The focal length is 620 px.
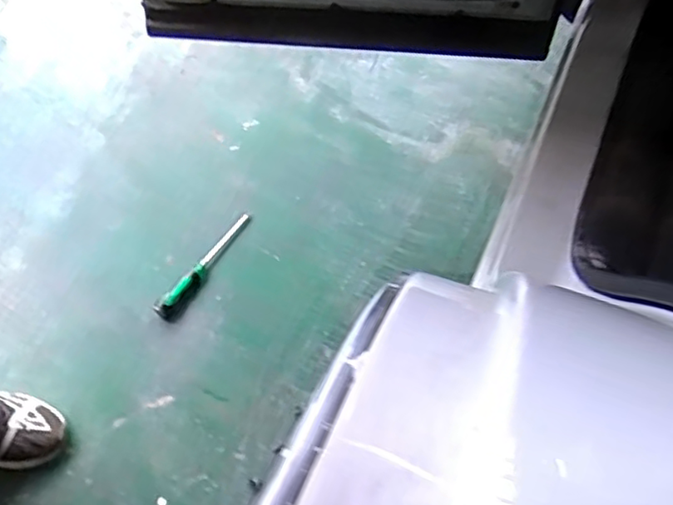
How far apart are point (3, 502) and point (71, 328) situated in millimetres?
298

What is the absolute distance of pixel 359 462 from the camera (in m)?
0.235

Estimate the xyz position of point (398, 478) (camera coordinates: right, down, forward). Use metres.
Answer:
(0.022, 0.082, 0.231)

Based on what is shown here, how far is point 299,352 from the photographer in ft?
3.704

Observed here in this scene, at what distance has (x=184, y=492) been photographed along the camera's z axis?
0.978 meters

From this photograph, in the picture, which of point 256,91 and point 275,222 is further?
point 256,91

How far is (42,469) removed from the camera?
3.179 feet

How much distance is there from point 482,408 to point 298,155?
108.4 centimetres

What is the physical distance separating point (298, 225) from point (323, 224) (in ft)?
0.169

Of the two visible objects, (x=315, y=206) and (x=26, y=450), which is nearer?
(x=26, y=450)

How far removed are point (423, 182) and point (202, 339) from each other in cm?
55.7

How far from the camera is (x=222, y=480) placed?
3.260ft

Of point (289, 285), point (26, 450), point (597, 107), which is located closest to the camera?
point (26, 450)

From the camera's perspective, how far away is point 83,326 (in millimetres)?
1092

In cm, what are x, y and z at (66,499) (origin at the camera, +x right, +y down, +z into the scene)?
(-42.5, 38.9, 95.5)

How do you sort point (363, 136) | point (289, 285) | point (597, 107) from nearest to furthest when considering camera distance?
point (597, 107) < point (289, 285) < point (363, 136)

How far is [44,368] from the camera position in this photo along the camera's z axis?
3.441ft

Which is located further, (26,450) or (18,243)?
(18,243)

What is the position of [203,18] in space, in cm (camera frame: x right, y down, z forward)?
(-21.1, -37.1, 95.9)

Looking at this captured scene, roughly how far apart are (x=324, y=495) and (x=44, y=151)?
1214mm

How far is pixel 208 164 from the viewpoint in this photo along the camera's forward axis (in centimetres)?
127.3

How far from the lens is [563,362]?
1.032 ft

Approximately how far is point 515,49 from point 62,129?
900 millimetres
